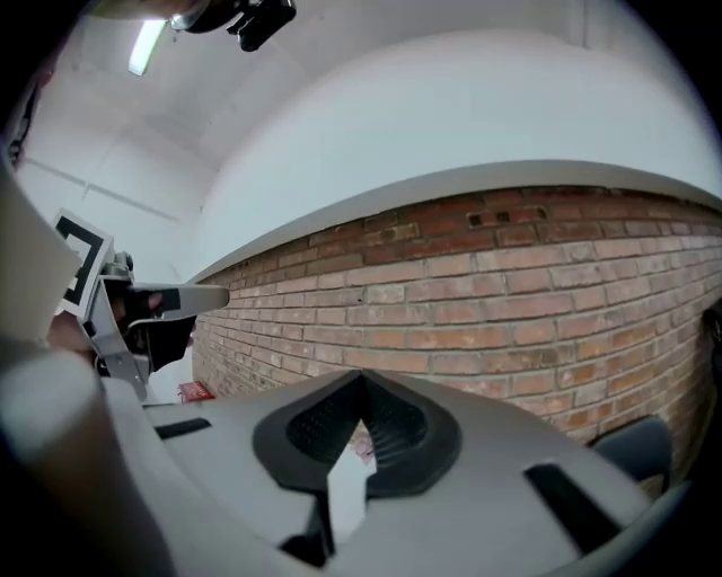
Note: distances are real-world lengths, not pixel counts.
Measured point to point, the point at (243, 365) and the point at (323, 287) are 24.8 inches apart.
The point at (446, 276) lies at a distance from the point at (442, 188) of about 8.3 inches.
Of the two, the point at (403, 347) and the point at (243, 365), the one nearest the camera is the point at (403, 347).
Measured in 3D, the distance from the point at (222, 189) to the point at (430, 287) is 69.0 inches.
